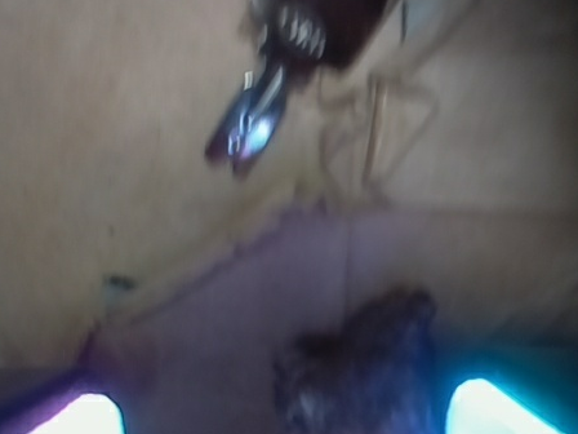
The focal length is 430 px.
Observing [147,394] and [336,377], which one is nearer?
[336,377]

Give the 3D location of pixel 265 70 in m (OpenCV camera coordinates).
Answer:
(-0.004, -0.027, 0.078)

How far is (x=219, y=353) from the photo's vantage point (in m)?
0.088

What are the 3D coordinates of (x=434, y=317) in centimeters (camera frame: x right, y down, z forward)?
(2.9, 2.0, 8.4)

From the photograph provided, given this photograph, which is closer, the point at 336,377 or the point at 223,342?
the point at 336,377

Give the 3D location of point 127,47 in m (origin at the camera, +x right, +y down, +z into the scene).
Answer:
(-0.031, -0.032, 0.080)

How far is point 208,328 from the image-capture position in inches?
3.44

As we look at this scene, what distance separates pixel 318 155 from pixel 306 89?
1.2cm

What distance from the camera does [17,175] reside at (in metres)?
0.084

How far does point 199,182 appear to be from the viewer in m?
0.083

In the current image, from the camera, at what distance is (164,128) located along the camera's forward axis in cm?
8.2

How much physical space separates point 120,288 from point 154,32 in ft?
0.168

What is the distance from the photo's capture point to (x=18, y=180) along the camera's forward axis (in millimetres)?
84

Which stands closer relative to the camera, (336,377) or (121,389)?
(336,377)

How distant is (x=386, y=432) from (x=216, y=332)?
0.040 m

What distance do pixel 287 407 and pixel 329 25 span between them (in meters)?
0.064

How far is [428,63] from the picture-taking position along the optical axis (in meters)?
0.078

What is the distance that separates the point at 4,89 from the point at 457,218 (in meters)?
0.093

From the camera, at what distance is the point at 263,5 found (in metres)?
0.074

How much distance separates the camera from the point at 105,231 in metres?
0.085

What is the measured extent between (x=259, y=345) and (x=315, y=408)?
0.027 meters
